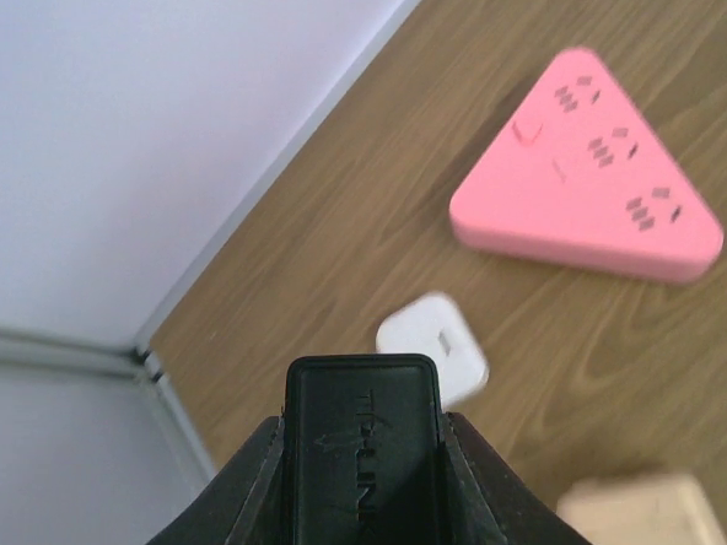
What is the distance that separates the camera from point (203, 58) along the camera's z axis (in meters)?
0.35

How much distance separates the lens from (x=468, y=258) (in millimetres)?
317

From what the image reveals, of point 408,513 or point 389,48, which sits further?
point 389,48

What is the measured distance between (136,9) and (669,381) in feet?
1.25

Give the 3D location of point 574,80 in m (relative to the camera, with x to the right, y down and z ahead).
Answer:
(0.124, -0.114, 0.282)

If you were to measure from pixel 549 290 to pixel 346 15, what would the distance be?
28.3 cm

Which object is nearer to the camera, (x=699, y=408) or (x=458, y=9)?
(x=699, y=408)

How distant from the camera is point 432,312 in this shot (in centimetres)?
30.0

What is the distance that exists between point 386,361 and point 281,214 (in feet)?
1.13

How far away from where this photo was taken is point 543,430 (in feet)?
0.88

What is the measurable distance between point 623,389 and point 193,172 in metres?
0.35

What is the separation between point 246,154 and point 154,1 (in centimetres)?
14.1

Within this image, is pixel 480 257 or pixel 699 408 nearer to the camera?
pixel 699 408

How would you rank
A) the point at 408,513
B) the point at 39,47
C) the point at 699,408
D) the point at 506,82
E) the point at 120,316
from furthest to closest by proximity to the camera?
1. the point at 120,316
2. the point at 506,82
3. the point at 39,47
4. the point at 699,408
5. the point at 408,513

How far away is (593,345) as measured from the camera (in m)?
0.27

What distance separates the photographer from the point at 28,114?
11.87 inches

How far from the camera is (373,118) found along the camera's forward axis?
1.289 ft

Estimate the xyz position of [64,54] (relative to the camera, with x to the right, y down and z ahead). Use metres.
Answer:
(-0.184, -0.134, 0.294)

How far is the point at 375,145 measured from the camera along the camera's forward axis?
384 mm

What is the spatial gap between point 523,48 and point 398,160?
0.12 metres

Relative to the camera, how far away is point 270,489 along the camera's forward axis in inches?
2.66

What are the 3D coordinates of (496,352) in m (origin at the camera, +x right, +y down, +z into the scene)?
(0.081, 0.049, 0.291)

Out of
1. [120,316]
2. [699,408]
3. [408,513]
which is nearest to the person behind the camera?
[408,513]
